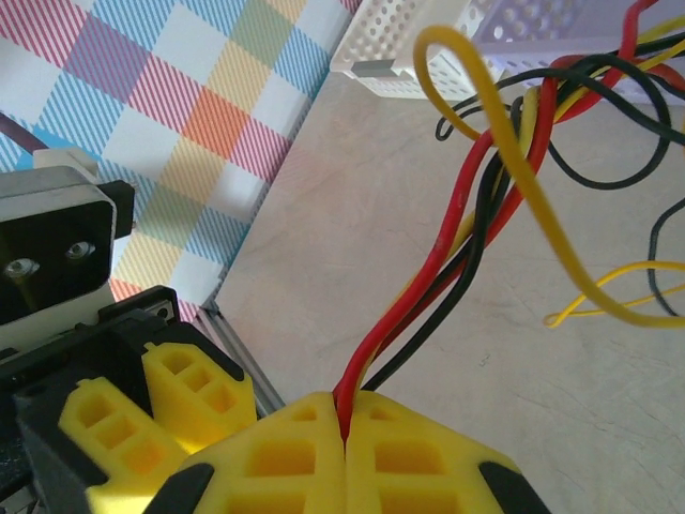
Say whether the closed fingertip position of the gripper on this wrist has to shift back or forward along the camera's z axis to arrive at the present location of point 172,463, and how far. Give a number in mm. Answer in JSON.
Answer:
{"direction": "forward", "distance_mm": 32}

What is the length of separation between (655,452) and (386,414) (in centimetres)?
22.4

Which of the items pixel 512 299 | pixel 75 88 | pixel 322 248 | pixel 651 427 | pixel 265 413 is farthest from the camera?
pixel 75 88

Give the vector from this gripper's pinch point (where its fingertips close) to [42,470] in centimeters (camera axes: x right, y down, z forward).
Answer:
(-9.0, 2.8, 3.2)

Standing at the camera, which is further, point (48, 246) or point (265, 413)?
point (265, 413)

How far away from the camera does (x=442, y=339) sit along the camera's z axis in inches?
13.75

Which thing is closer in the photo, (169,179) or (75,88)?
(75,88)

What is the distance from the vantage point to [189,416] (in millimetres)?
149

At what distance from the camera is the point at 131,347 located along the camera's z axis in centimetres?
15.8

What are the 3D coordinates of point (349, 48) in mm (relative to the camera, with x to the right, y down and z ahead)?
(15, -262, 522)

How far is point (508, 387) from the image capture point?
11.52 inches

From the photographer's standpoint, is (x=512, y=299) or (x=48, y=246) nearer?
(x=48, y=246)

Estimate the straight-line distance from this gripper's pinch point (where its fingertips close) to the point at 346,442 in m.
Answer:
0.022

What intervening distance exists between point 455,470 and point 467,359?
0.280m

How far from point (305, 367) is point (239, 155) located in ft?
1.399

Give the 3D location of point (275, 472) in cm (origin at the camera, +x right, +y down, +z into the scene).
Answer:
(-1.1, 3.7, 7.3)

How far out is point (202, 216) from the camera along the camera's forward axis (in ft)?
2.420

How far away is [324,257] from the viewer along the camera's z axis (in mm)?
527

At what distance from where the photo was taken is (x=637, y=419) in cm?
23.2

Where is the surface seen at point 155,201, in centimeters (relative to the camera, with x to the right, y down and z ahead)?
(-30.0, -9.3, 69.1)

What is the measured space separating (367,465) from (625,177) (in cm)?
30.4

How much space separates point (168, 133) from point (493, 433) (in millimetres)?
629

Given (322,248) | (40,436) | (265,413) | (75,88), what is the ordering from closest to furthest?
(40,436)
(265,413)
(322,248)
(75,88)

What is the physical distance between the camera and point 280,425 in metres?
0.076

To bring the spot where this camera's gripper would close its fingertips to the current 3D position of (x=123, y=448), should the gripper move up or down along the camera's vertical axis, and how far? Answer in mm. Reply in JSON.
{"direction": "down", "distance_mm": 22}

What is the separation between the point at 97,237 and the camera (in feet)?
0.484
